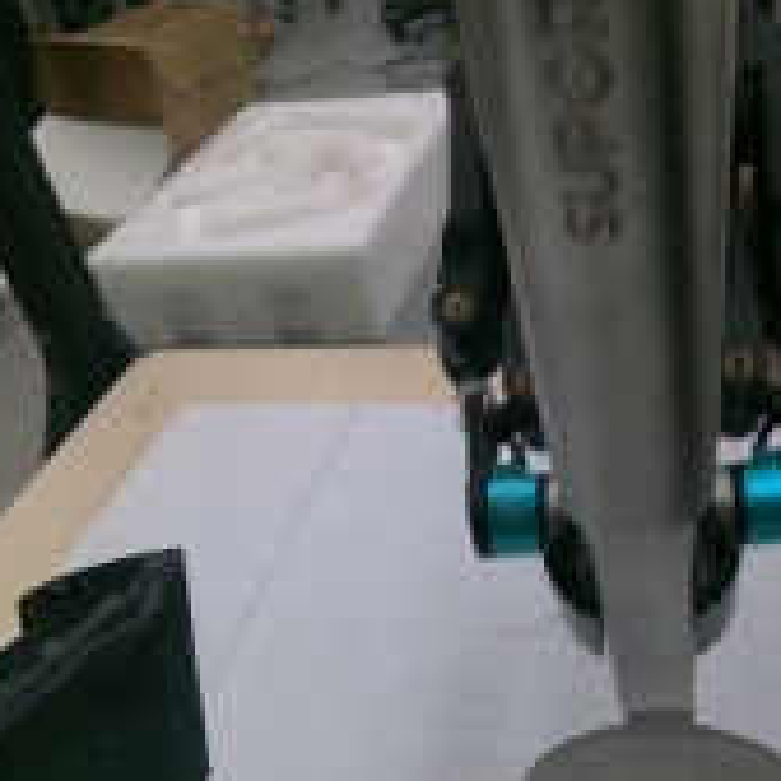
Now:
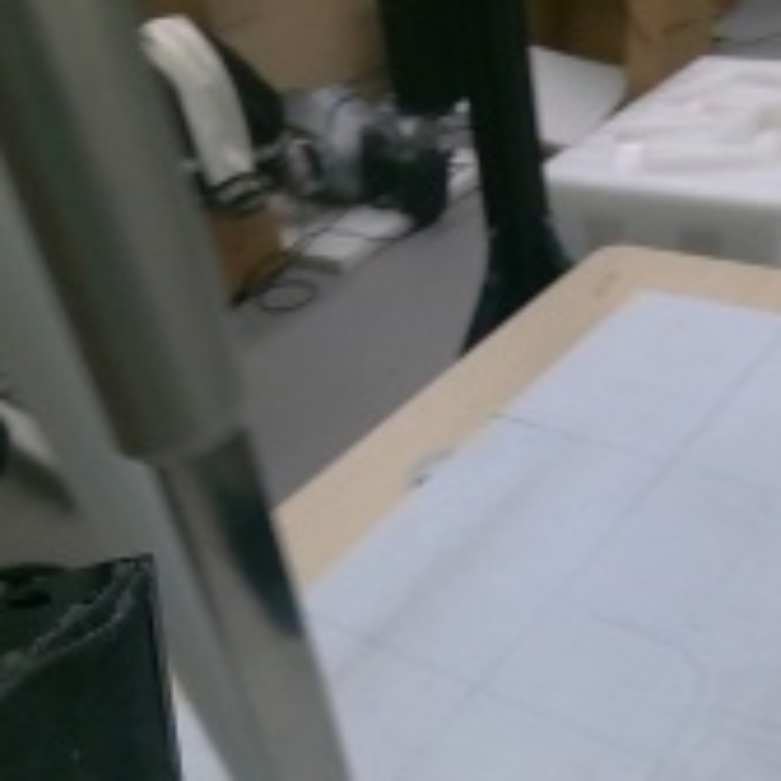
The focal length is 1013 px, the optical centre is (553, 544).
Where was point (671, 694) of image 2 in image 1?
out of view
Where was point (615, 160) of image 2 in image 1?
[177, 228]
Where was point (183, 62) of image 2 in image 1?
out of view
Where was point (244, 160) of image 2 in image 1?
out of view
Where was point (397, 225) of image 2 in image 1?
out of view
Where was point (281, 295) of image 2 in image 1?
out of view
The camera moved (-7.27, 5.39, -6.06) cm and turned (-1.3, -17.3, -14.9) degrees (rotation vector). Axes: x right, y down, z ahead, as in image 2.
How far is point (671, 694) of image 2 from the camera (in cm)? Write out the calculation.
In image 1: out of view, so can't triangulate
Estimated depth ≈ 47.7 cm
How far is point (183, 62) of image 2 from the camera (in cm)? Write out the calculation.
In image 1: out of view, so can't triangulate
Estimated depth ≈ 187.7 cm
